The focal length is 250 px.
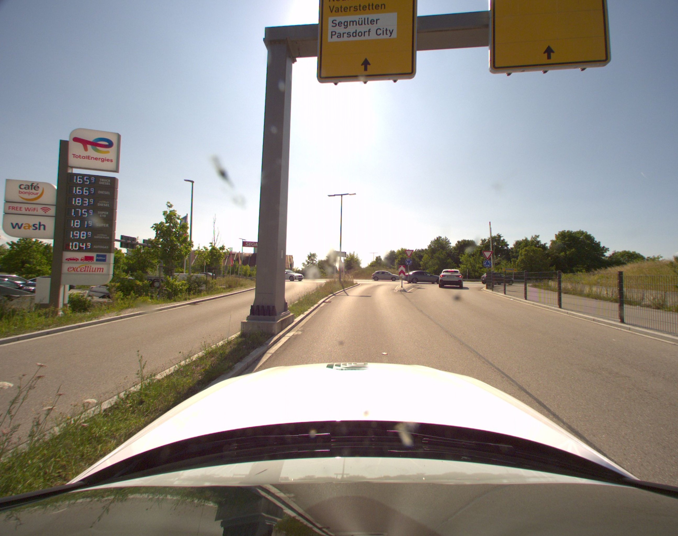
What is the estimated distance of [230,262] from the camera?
218 feet

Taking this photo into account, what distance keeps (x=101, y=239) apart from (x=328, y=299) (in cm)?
869

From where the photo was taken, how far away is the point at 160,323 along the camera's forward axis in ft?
22.6

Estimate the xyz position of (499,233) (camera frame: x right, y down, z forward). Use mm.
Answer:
(47167, -9788, 76710)

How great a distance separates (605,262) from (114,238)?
85.0 meters

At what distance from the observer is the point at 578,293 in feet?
52.0

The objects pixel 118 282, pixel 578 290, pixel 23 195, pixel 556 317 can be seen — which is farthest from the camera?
pixel 578 290

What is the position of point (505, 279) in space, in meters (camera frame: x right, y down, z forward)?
(8.95, 0.71, 14.04)

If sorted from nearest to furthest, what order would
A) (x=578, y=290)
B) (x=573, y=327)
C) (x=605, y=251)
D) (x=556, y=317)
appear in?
1. (x=573, y=327)
2. (x=556, y=317)
3. (x=578, y=290)
4. (x=605, y=251)

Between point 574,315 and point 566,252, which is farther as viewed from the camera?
point 566,252

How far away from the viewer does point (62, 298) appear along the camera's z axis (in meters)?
8.55

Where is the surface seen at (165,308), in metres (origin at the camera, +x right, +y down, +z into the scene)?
(-6.34, 1.47, 9.00)

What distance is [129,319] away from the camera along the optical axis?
725 centimetres

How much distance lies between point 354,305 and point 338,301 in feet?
4.20

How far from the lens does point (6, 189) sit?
321 inches

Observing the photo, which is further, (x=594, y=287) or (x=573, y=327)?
(x=594, y=287)

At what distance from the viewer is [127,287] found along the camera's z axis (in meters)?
11.5

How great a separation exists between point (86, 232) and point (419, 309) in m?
11.8

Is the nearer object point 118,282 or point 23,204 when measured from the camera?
point 23,204

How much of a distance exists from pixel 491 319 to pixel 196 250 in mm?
18937

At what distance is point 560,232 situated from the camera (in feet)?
215

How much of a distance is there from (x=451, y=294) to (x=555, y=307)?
5891mm

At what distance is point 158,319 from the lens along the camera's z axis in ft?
24.1
